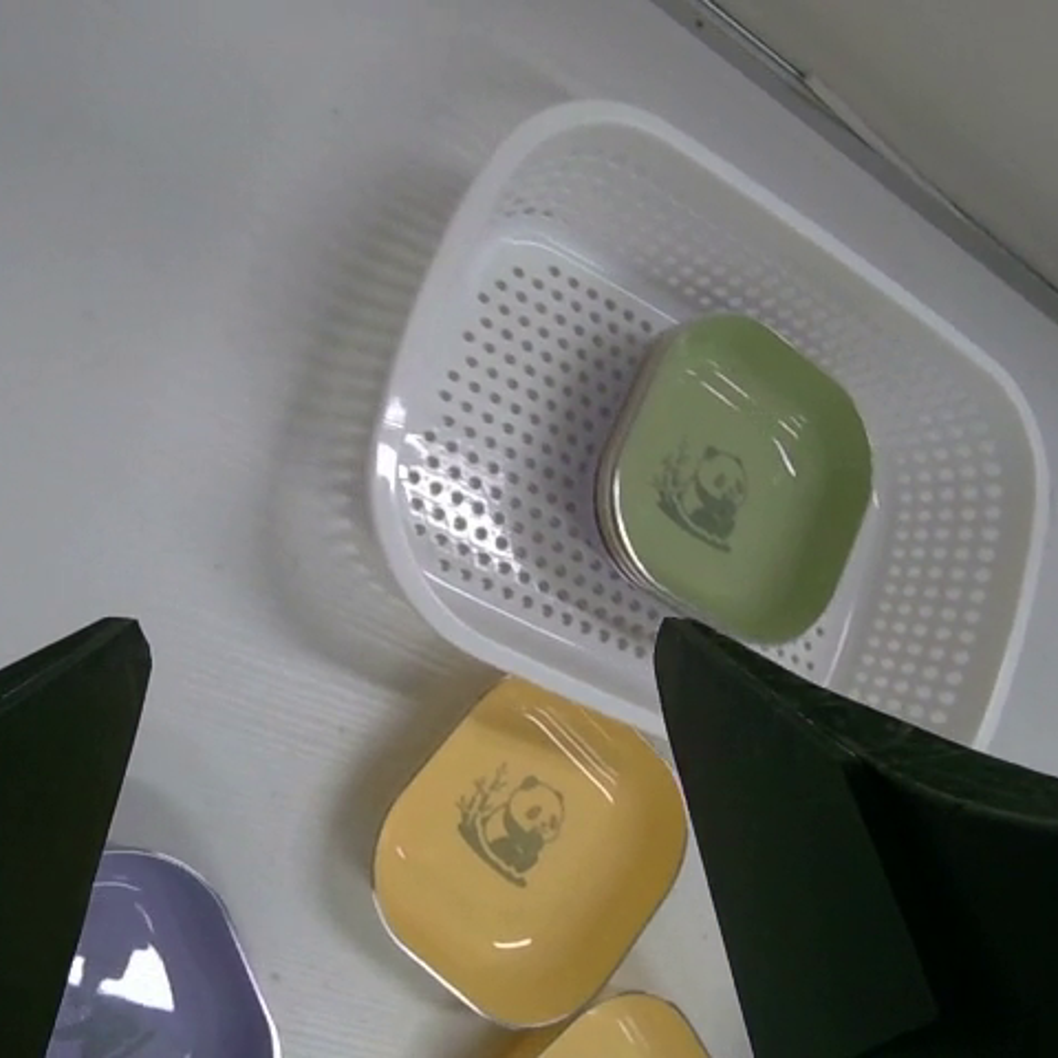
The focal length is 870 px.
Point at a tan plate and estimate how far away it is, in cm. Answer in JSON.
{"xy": [530, 849], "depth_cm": 42.2}
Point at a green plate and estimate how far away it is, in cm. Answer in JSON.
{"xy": [737, 468], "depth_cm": 44.6}
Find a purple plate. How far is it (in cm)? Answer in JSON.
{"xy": [164, 986], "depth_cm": 35.5}
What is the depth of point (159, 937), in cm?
35.3
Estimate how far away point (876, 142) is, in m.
0.531
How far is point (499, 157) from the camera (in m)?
0.330
